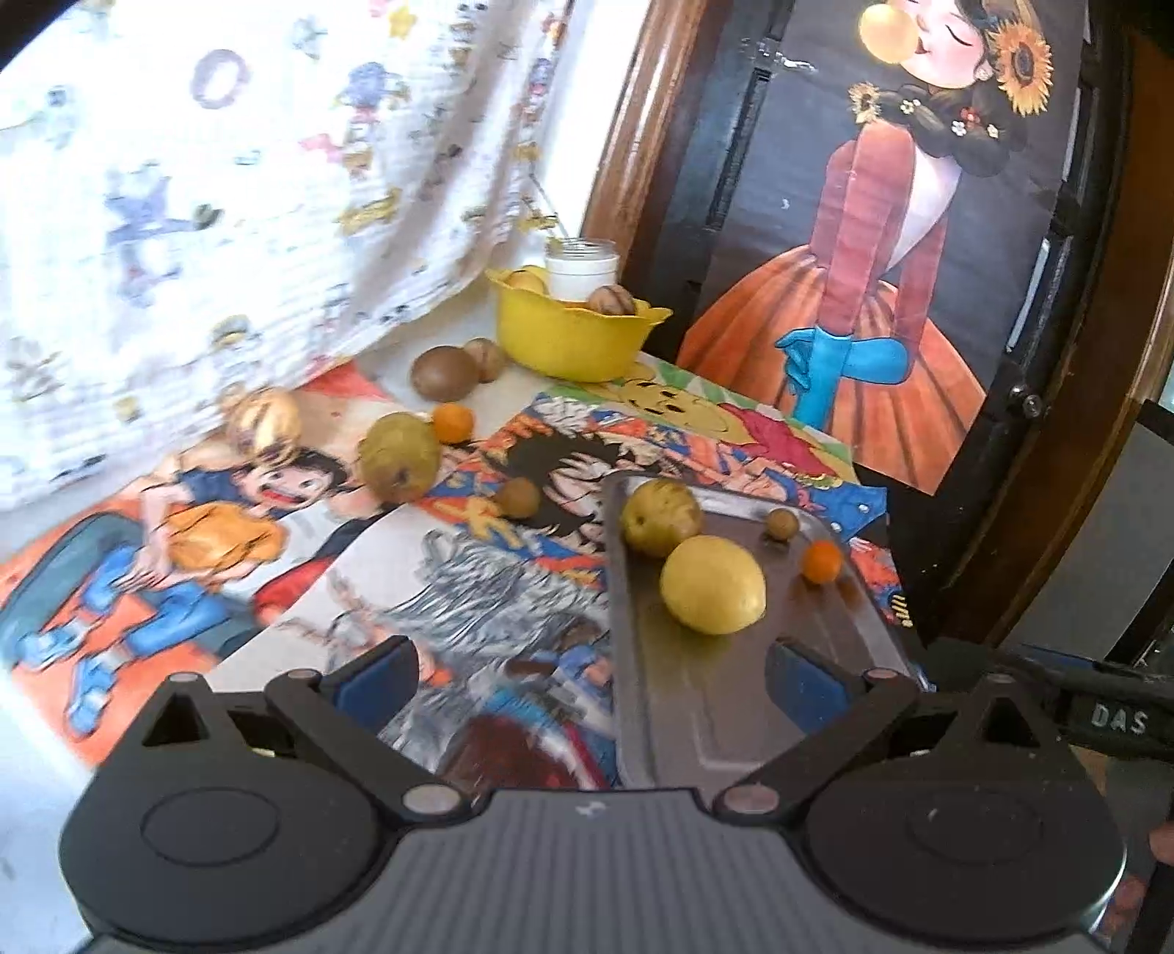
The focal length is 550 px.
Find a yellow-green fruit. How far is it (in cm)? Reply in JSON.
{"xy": [711, 581], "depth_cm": 28.8}
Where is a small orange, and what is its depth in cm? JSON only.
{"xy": [450, 419], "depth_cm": 40.6}
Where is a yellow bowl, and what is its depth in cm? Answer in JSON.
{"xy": [548, 336], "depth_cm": 55.0}
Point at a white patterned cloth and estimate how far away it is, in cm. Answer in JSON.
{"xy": [234, 190], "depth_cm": 20.6}
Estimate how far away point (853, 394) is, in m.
0.901
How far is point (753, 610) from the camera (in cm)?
29.2
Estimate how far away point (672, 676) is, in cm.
27.5
